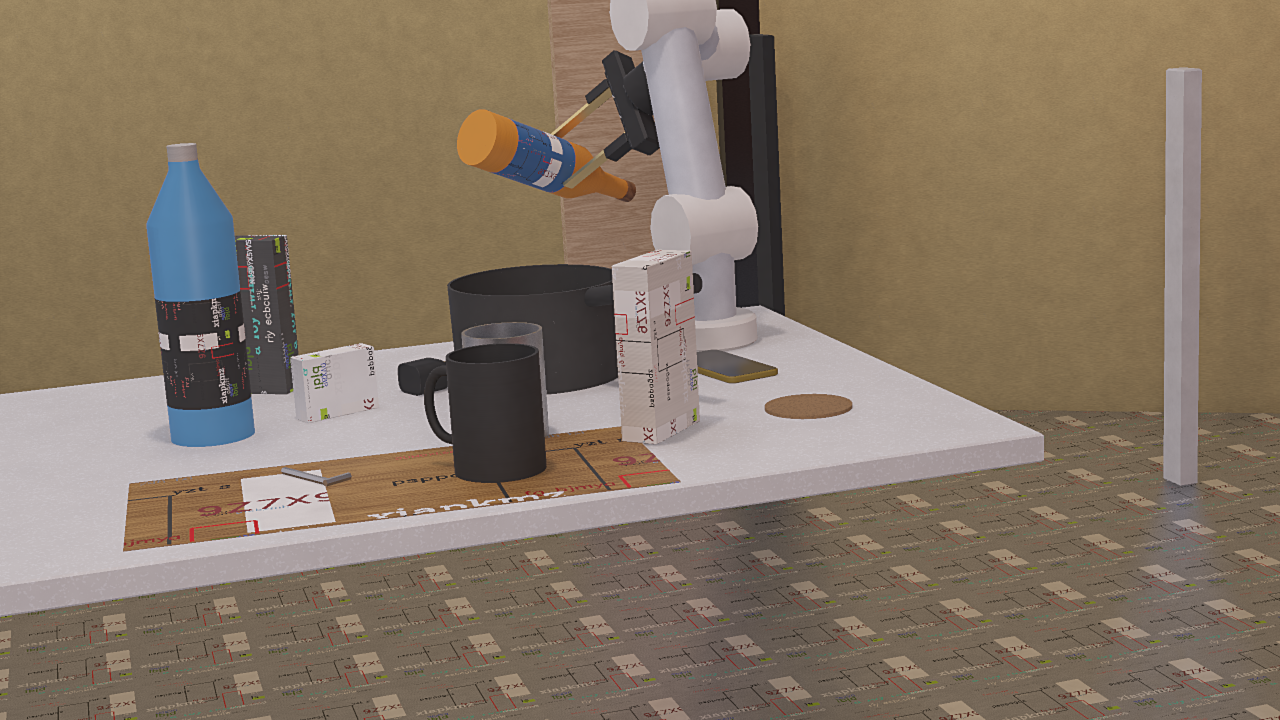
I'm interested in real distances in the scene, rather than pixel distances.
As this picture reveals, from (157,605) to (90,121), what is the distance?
226.3 centimetres

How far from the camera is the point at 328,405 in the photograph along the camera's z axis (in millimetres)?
2012

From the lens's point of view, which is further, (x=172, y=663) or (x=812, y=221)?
(x=812, y=221)

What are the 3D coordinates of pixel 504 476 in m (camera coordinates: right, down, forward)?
(-0.127, 0.109, 1.728)

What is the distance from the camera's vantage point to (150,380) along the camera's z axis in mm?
2256

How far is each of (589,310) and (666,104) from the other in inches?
12.29

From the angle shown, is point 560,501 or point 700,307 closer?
point 560,501

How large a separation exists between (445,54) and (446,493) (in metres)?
3.81

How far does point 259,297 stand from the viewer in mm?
2121

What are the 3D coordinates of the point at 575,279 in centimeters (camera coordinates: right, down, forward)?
(-7.8, -9.7, 222.3)

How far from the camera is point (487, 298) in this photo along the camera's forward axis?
205.2 centimetres

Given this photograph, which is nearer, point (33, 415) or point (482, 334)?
point (482, 334)

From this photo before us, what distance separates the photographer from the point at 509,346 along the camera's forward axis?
1.78 m

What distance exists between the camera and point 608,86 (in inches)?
98.08

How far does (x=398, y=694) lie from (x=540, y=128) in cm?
232.5

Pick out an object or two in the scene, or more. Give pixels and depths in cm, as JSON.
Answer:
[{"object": "coaster", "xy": [808, 406], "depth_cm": 193.4}, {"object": "box", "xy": [334, 382], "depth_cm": 201.2}]

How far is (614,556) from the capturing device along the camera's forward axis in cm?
410.7

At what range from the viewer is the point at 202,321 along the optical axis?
74.74 inches
